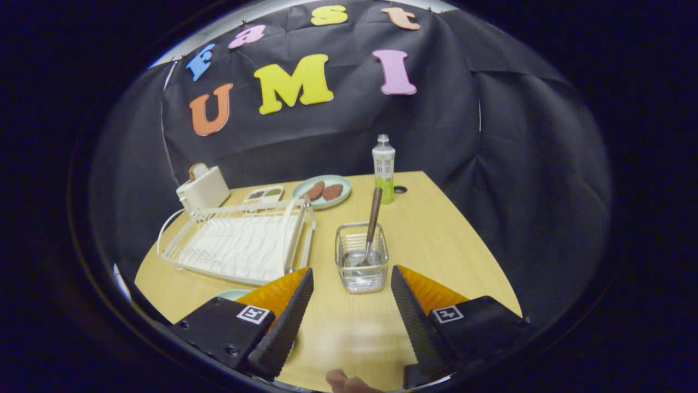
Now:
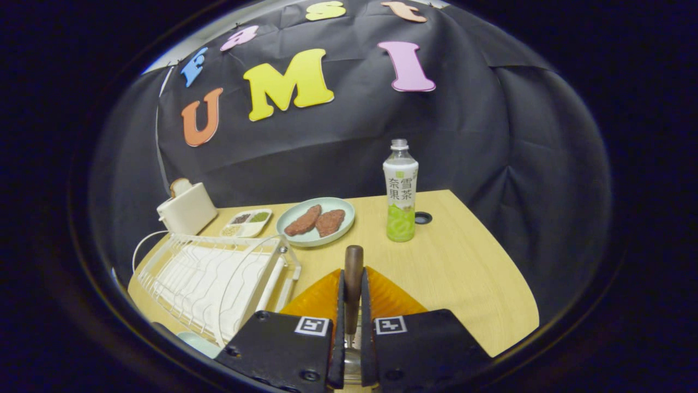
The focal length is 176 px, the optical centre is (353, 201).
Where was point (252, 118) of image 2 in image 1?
[262, 111]
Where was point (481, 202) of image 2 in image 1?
[453, 183]
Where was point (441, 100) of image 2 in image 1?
[421, 100]
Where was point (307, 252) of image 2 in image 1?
[318, 212]
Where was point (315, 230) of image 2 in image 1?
[322, 198]
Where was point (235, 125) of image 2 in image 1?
[245, 117]
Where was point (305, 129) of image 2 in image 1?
[309, 122]
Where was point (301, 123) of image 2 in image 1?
[305, 117]
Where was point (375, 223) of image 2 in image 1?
[366, 193]
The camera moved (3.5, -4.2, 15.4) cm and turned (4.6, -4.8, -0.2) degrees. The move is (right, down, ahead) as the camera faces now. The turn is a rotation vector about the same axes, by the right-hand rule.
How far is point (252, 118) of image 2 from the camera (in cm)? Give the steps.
Same point in image 1: (262, 111)
Lens distortion: too large to triangulate
Estimated depth ≈ 50.5 cm
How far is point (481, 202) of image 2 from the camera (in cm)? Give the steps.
Same point in image 1: (453, 183)
Lens distortion: too large to triangulate
Estimated depth ≈ 60.3 cm
